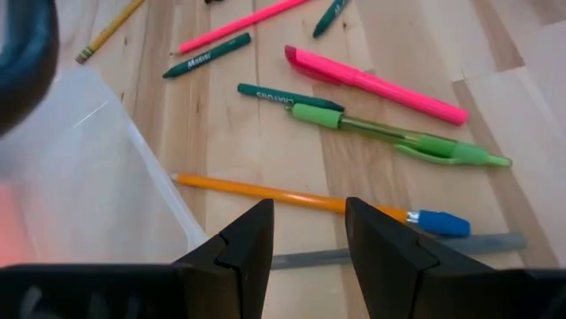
how far to strafe and how far to raise or lower to aim at the pink marker at (x=376, y=84)
Answer in a sentence.
Slide 2.0 inches right and 1.5 inches up.

The gripper must shift which way to line up with the grey pen at (x=485, y=244), left or right? Tell me briefly.
Right, that's it.

camera view, up or down, to get the fingers pointed at the grey pen at (x=485, y=244)
Answer in a sentence.
Move the hand down.

How much reach is still needed along the approach axis to get level with the pink marker at (x=376, y=84)? Tell me briefly.
4.0 inches along the approach axis.

Give the straight-line distance between the orange pencil at (x=292, y=197) and the tool tip. Answer in a sentence.
It's 2.9 inches.

Would the hand remain short of the grey pen at (x=485, y=244) following a 0.5 inches forward move along its axis?
yes

